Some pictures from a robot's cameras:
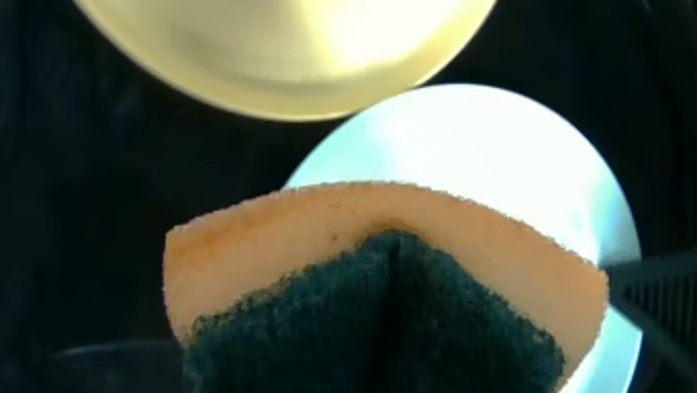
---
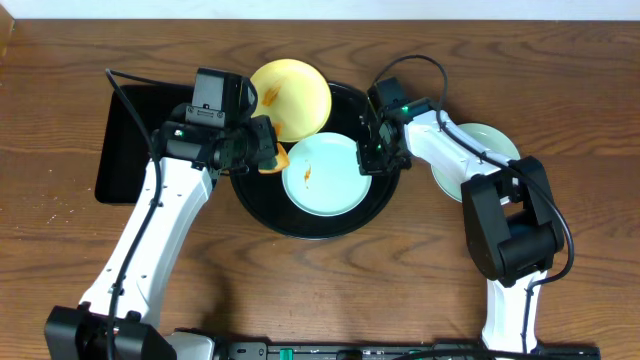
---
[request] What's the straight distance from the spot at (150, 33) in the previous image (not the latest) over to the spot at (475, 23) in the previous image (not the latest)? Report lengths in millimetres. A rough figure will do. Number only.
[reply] 121
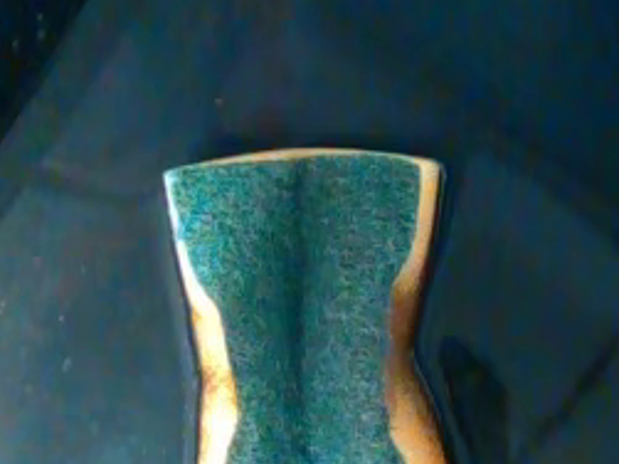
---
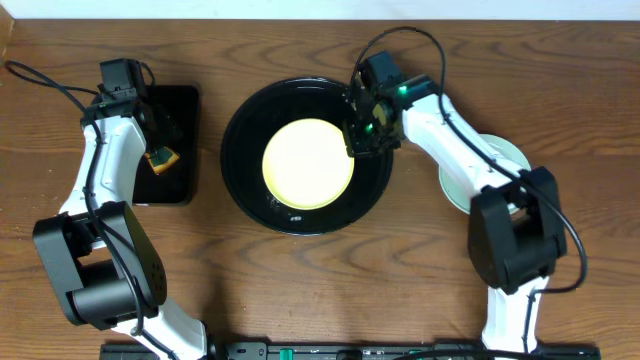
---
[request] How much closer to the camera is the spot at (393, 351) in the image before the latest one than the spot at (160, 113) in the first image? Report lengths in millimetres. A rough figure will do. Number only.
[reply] 102
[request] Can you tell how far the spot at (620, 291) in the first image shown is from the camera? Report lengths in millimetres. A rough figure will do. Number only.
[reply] 300
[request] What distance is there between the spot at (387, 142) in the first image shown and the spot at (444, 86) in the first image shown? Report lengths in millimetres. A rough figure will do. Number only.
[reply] 33
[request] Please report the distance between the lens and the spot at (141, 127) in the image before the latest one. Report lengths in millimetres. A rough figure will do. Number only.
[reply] 188
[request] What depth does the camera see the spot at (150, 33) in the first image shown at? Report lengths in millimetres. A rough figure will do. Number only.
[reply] 234
